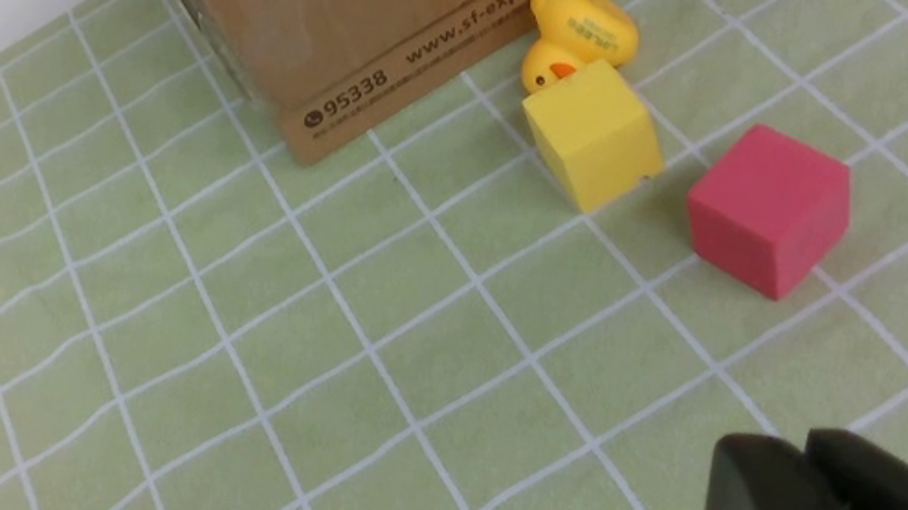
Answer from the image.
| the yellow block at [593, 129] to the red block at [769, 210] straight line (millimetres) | 72 |
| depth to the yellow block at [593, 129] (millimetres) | 416 |
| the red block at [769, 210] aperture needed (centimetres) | 5 |
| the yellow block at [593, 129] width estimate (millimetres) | 43 |
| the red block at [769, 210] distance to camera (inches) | 15 |
